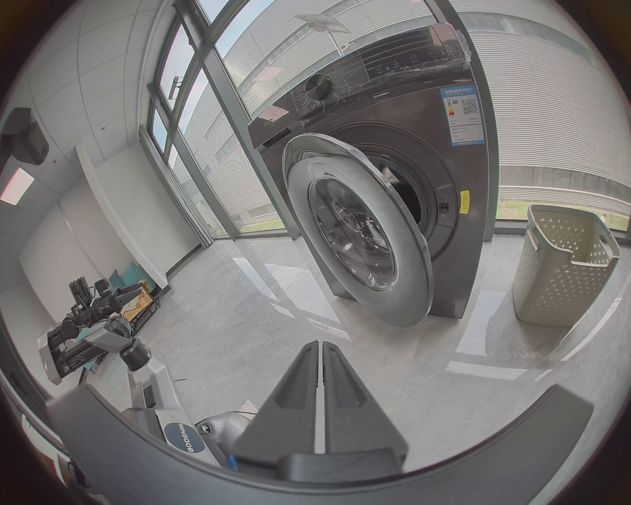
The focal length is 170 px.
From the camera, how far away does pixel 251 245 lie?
6.758 ft

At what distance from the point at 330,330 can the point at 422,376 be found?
0.42m

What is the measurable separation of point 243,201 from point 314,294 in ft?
5.36

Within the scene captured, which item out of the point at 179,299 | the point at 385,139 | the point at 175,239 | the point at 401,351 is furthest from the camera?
the point at 175,239

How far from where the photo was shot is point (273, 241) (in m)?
1.87

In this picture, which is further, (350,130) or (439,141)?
(350,130)

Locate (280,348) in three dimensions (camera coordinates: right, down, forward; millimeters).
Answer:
(-171, 466, 740)

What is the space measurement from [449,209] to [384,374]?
21.60 inches

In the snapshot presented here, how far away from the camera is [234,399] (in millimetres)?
577

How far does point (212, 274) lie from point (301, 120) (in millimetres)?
2043

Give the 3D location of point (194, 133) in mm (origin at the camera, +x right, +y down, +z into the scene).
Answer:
(-1528, -1473, 1583)

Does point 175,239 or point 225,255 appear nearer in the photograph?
point 225,255

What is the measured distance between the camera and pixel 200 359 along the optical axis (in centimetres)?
84.4

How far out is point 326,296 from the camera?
907 mm

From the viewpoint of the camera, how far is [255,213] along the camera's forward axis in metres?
2.06

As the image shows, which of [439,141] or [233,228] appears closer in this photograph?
[439,141]

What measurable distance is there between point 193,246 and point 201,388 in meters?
3.35

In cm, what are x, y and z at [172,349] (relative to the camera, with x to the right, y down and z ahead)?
(-117.6, 80.3, 101.7)

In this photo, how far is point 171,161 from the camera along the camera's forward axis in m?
2.35

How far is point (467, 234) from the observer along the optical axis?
0.32m

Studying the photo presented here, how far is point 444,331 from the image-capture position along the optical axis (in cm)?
50.1

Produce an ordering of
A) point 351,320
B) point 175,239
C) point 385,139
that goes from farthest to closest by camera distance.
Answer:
point 175,239 > point 351,320 > point 385,139

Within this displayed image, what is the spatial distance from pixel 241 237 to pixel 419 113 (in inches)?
104.56
